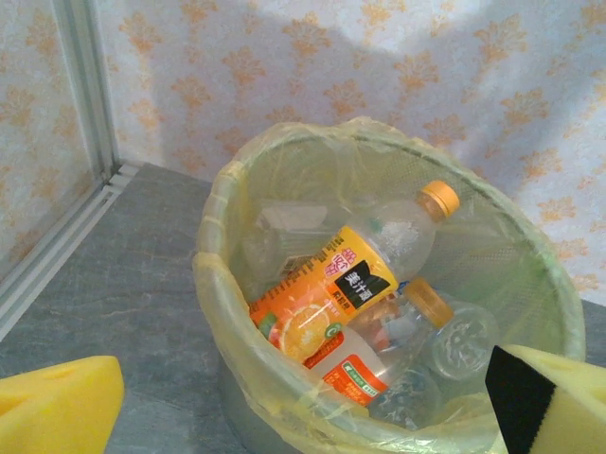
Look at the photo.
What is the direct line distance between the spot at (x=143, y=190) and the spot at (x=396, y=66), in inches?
16.8 inches
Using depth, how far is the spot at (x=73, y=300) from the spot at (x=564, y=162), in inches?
26.4 inches
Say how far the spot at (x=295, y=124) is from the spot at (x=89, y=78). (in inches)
14.8 inches
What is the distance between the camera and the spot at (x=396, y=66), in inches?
18.0 inches
